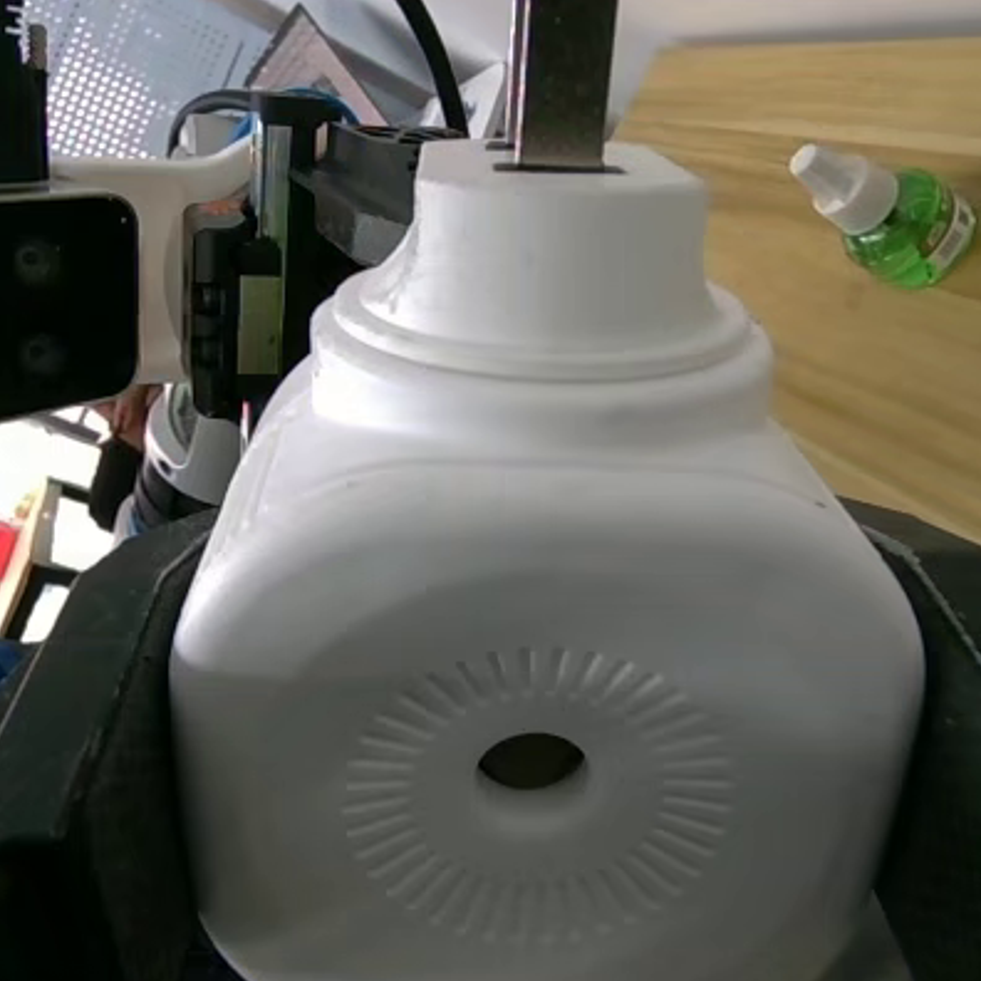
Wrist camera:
Query: Give the position of the bottle in the camera frame (x right, y down, z forward), in centimeters.
Result: (21.7, -9.1, 42.9)
